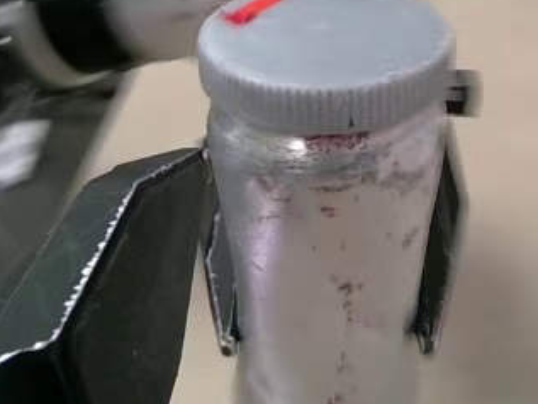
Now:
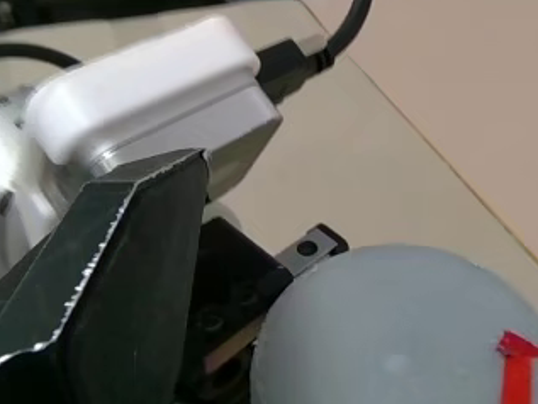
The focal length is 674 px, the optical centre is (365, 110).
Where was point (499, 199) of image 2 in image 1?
out of view
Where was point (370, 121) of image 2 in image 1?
out of view
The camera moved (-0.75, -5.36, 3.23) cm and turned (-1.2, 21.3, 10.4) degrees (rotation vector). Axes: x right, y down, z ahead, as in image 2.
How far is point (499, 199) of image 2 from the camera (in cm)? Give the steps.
Match in image 1: out of view, so can't triangulate
Depth by eye: about 45.0 cm
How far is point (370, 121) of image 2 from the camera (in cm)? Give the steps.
Match in image 1: out of view, so can't triangulate
Depth by eye: about 52.0 cm
